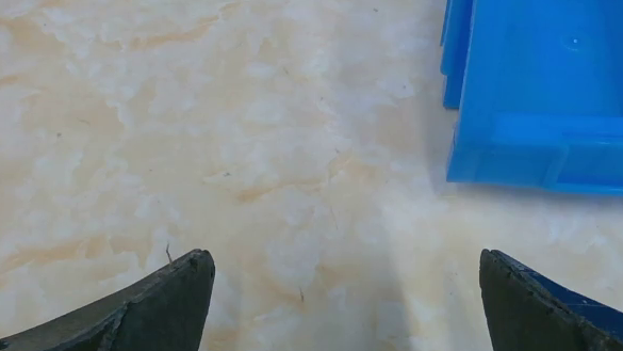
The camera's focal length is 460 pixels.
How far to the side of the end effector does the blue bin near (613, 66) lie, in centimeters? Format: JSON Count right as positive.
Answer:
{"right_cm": 14.9}
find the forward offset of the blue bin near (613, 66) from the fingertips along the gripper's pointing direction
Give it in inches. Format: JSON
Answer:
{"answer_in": 5.5}
